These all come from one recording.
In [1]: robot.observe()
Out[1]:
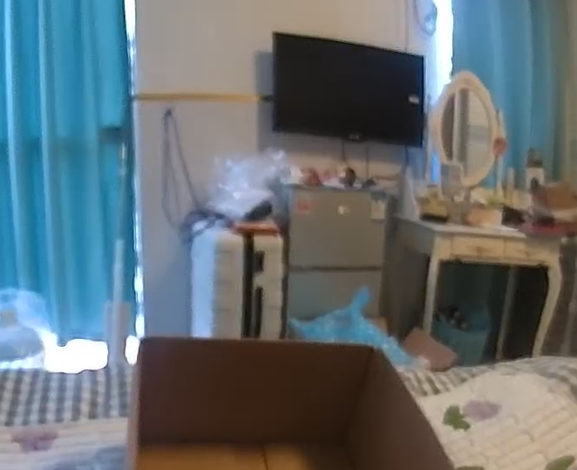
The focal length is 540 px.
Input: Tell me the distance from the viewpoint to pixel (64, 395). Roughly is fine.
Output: 0.5 meters.
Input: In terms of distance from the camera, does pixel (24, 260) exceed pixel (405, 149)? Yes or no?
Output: No.
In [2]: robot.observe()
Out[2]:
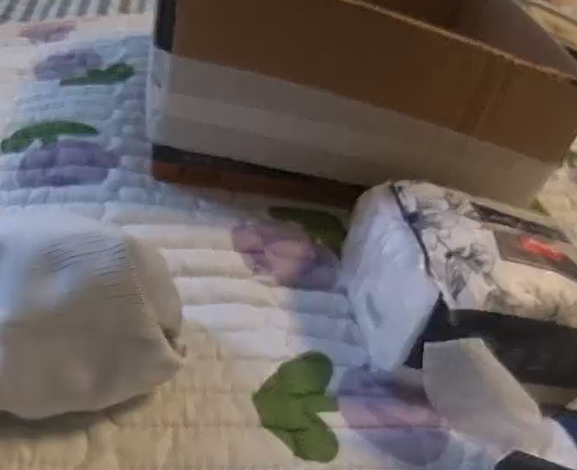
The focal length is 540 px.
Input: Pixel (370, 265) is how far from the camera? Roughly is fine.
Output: 0.2 meters.
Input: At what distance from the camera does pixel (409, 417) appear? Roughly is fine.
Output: 0.2 meters.
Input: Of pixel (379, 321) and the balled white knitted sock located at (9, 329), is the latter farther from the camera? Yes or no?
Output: No.
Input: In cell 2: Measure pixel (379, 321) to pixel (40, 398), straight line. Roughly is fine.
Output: 0.1 meters.
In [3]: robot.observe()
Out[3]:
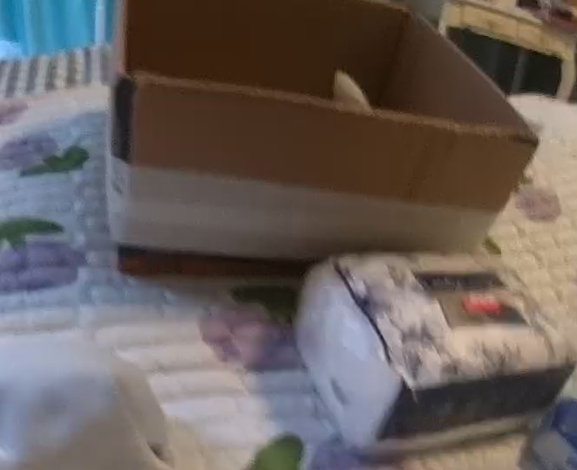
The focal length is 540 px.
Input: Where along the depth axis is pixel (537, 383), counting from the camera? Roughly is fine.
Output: 0.2 meters.
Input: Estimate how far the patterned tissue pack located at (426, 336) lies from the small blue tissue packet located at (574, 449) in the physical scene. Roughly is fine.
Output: 0.1 meters.
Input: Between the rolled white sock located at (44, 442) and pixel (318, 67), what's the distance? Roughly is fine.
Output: 0.3 meters.
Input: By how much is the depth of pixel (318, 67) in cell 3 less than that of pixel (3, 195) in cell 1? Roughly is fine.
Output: 1.6 meters.
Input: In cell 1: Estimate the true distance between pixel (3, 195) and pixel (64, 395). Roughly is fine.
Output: 1.8 meters.
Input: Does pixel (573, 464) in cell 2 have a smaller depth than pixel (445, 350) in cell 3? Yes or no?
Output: Yes.
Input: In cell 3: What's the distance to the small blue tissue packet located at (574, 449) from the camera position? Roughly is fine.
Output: 0.2 meters.
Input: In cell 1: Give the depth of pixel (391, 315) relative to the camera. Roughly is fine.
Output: 2.3 meters.
